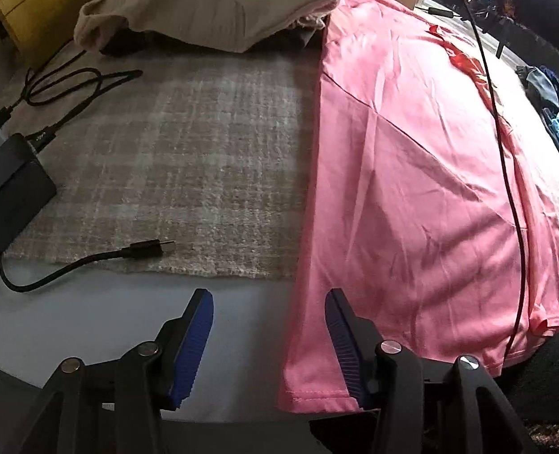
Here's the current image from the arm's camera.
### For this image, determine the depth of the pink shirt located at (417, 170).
7.6 inches.

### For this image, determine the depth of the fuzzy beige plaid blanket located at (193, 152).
7.0 inches.

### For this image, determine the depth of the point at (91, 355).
4.6 inches.

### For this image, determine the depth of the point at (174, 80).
7.9 inches.

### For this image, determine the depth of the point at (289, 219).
6.7 inches.

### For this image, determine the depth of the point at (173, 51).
8.7 inches.

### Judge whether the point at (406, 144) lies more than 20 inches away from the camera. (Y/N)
N.

